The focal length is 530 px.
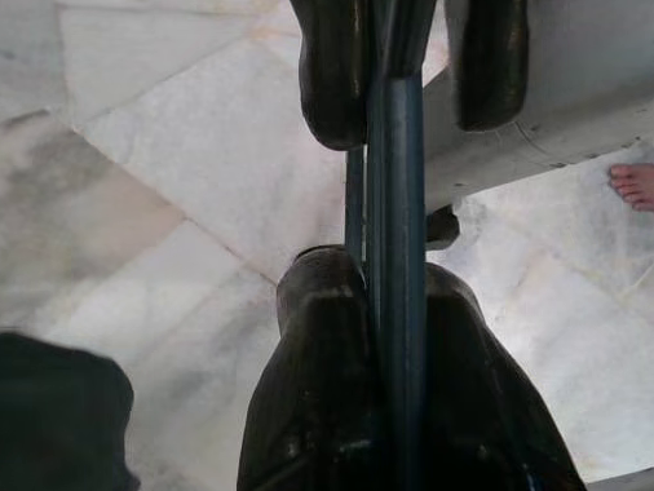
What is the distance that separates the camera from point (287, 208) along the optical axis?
82.4cm

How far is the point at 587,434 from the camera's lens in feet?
2.599

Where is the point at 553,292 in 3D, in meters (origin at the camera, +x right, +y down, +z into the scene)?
(0.364, 0.076, 0.842)

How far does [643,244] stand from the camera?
0.889 meters

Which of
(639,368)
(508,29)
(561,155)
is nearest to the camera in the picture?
(508,29)

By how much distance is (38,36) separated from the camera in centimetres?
86.5

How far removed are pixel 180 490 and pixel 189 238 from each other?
13.78 inches

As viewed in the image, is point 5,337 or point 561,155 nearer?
point 561,155

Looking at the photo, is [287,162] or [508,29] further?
[287,162]

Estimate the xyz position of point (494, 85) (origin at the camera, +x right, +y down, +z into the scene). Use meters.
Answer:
(0.027, -0.026, 0.085)

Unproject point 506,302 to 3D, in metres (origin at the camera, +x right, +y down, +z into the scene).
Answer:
(0.281, 0.091, 0.826)

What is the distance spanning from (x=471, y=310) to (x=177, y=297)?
74.1 centimetres

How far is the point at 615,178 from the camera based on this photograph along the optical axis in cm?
91.2

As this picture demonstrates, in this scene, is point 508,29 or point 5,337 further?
point 5,337

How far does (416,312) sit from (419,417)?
1.2 centimetres

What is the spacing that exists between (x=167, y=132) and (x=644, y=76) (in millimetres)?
726

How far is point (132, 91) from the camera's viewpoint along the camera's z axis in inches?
33.58

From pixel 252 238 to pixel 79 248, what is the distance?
25.8cm

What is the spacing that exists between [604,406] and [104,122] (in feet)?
2.959

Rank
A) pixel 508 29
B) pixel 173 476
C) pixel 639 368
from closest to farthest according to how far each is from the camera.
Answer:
pixel 508 29 → pixel 173 476 → pixel 639 368

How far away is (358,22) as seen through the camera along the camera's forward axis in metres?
0.073

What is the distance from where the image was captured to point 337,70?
0.254 ft

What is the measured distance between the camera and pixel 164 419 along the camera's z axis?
2.392ft
